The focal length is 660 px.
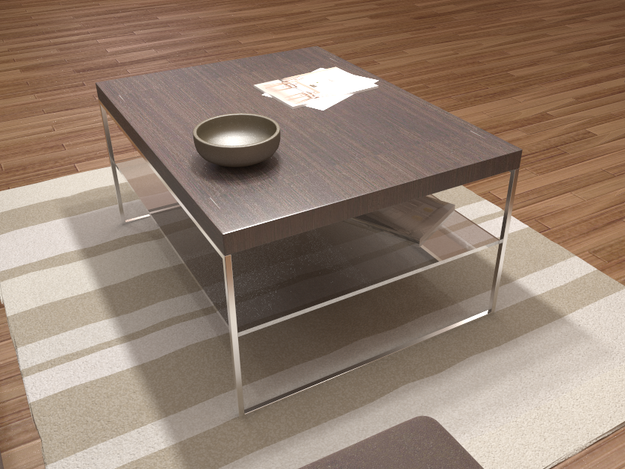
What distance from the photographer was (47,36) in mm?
4758

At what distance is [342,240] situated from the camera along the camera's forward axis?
1915 mm

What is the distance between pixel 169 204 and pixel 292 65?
2.26 feet

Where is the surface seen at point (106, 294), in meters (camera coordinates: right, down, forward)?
(-0.66, 0.19, 2.14)

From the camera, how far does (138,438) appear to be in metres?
1.64

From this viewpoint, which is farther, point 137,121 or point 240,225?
point 137,121

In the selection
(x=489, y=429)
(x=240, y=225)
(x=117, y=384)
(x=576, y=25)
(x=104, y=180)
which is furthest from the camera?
(x=576, y=25)

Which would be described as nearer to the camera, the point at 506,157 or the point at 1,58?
the point at 506,157

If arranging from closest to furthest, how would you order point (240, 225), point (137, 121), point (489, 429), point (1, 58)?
point (240, 225) → point (489, 429) → point (137, 121) → point (1, 58)

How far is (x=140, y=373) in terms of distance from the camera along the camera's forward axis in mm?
1838

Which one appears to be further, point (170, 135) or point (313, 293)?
point (170, 135)

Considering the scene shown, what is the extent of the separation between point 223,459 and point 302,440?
0.64 ft

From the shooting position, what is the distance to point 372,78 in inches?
88.4

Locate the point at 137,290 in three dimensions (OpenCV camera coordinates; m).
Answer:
(-0.57, 0.18, 2.16)

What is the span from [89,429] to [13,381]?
1.01 ft

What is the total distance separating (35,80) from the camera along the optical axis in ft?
12.9

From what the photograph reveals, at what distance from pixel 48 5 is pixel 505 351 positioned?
5.12 m

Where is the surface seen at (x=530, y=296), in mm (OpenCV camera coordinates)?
(695, 198, 2107)

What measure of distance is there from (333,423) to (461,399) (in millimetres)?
349

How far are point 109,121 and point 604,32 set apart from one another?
356cm

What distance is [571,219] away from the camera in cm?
253

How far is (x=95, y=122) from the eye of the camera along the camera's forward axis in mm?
3378

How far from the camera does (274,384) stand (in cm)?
179
